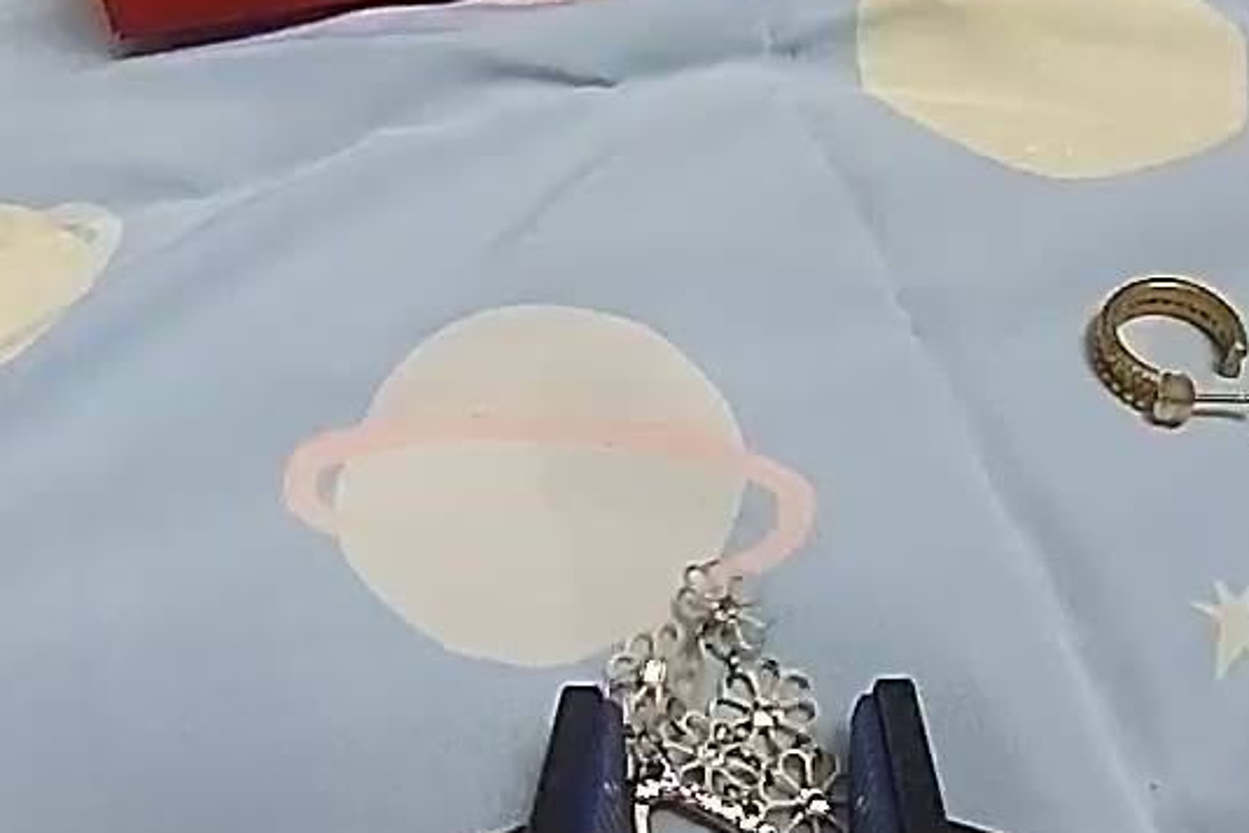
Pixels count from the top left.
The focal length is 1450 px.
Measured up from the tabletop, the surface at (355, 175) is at zero centimetres.
